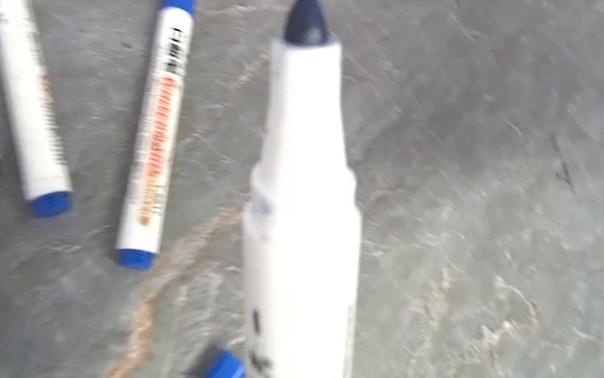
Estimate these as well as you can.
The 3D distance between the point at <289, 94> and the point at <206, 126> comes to 7 inches.
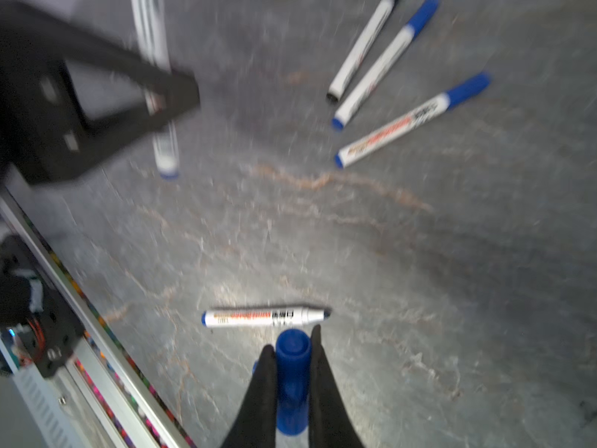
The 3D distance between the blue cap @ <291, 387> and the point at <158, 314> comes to 10 inches.
